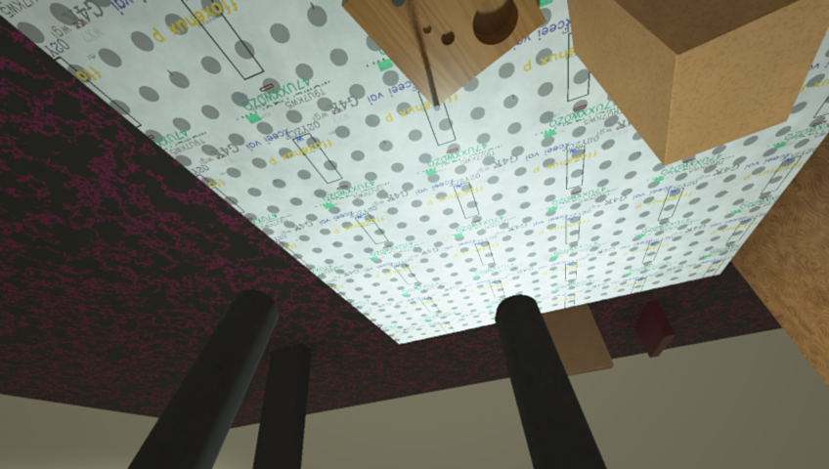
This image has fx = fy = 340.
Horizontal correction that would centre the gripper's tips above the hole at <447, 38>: 7.9 cm
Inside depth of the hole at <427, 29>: 0.4 cm
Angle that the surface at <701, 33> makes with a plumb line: 0°
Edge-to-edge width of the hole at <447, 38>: 1.3 cm
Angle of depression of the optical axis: 37°
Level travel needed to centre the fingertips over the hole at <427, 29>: 5.9 cm
